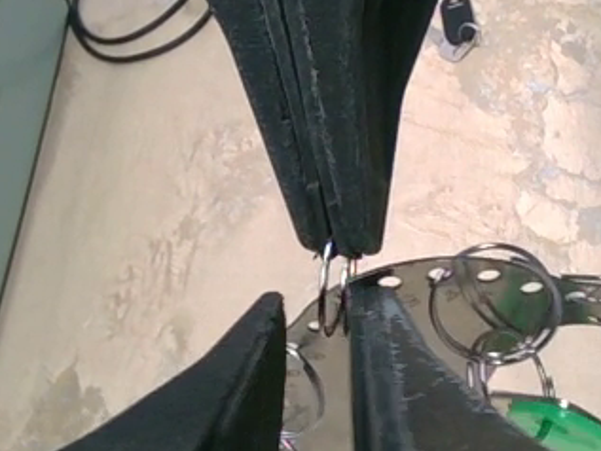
1. Locate a small black fob with one point. Write "absent" for anything that's not in the picture.
(461, 18)
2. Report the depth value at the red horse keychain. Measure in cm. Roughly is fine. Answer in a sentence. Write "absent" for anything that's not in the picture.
absent
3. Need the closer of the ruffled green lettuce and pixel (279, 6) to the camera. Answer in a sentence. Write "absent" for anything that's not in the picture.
absent
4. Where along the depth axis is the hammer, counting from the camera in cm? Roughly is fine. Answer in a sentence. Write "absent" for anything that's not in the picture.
absent
